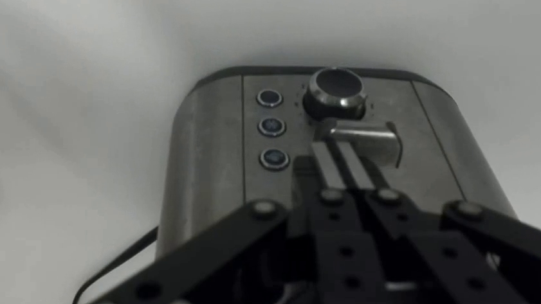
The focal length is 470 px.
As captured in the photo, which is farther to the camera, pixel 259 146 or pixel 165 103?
pixel 165 103

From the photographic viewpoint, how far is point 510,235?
11.6 centimetres

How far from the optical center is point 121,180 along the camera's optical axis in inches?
11.73

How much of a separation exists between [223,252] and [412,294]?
4.0 cm

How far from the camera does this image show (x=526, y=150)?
0.959 ft

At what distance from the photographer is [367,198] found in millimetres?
133

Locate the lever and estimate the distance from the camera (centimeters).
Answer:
(374, 139), 18.6 centimeters

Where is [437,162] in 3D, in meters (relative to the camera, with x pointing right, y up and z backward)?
(0.066, -0.004, -0.193)

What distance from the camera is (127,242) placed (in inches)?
13.25

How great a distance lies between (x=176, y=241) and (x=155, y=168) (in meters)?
0.126

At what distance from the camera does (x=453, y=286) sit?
3.59 inches

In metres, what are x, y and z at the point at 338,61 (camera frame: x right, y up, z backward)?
(0.036, 0.048, -0.248)

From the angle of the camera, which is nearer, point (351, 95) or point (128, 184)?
point (351, 95)

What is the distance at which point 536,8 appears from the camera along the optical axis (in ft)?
0.766

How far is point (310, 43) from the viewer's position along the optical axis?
0.790ft

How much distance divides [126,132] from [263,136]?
11.2cm

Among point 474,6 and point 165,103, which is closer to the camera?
point 474,6

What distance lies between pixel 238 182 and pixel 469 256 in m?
0.095
